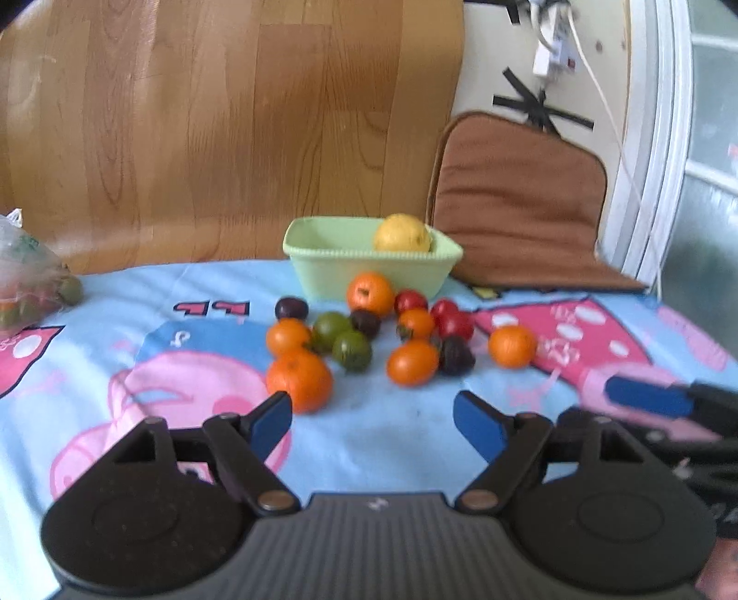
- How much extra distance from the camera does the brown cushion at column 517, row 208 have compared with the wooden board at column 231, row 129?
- 139 millimeters
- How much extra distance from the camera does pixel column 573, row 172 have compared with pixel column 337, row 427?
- 303 millimeters
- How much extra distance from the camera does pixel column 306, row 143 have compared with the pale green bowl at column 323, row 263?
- 107 millimeters
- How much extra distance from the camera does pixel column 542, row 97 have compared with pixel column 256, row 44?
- 123 millimeters
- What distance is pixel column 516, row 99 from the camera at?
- 423 millimeters
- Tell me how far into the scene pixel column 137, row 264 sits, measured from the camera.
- 380 millimeters
